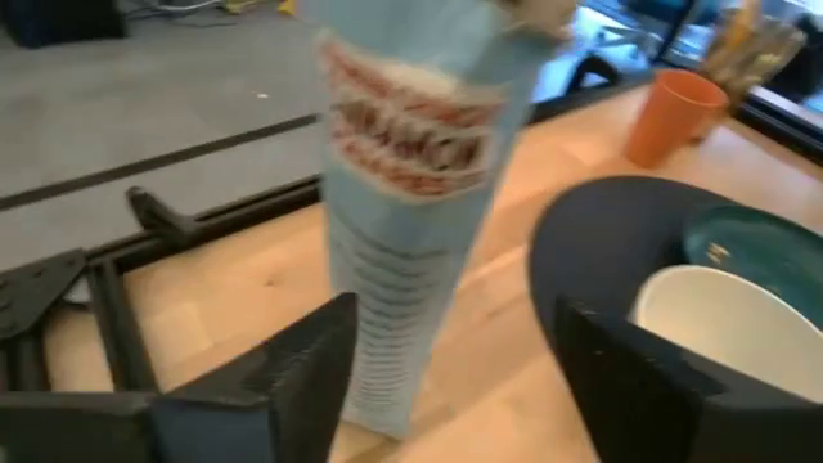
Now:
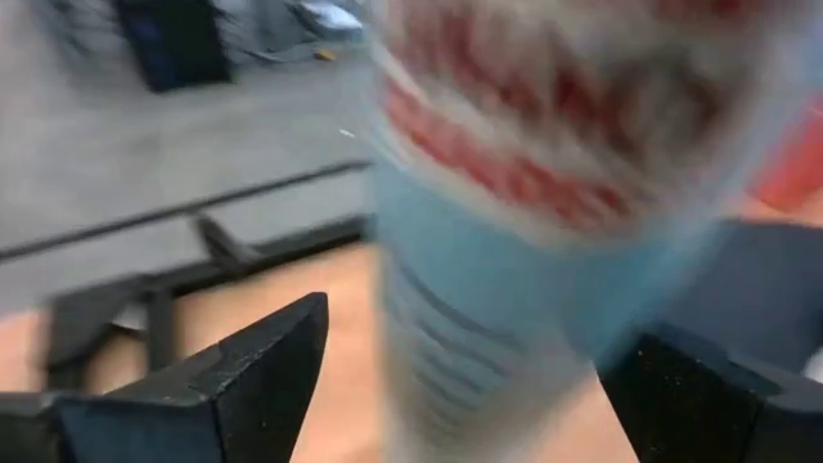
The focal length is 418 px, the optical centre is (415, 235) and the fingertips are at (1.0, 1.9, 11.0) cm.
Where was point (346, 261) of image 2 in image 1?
[287, 225]
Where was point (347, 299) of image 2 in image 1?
[291, 256]
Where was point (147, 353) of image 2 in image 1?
[104, 323]
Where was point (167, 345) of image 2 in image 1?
[125, 315]
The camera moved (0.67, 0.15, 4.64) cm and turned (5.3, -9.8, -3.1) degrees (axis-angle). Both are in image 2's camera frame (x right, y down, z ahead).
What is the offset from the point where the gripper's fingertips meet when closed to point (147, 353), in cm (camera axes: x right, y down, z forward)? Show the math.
Match in image 1: (104, 323)
Lens distortion: small
Corrected for the turn = (104, 323) rotated by (-5.3, 9.8, 3.1) degrees = (194, 339)
Shift in x = 194 − 147 = 47 px
Pixels from centre = 194 − 415 = -221 px
Depth = (focal length × move right − pixels from centre × move ahead) ÷ shift = (418 × 0.67 − (-221) × 4.64) ÷ 47 = (280.06 − (-1025.44)) ÷ 47 = 1305.5 ÷ 47 = 27.8 cm
Right of the camera ≈ -18.0 cm
Down from the camera ≈ 7.9 cm
Offset = (right, down, depth) − fingertips = (-18.0, 7.9, 27.8) − (1.0, 1.9, 11.0) = (-19.0, 6.0, 16.8) cm
Between the fingers? no
